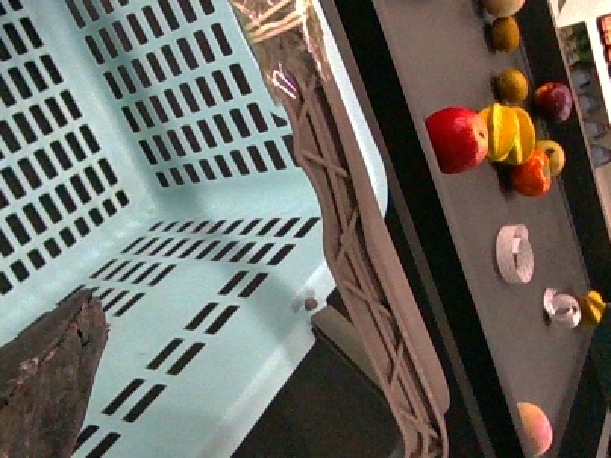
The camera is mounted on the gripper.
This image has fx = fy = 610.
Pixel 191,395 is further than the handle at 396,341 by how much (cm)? Around 10.9 cm
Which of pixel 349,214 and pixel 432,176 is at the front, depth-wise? Pixel 349,214
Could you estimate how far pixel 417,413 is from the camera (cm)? Around 17.9 cm
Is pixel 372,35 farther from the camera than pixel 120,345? Yes
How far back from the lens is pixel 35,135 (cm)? Around 41.2 cm
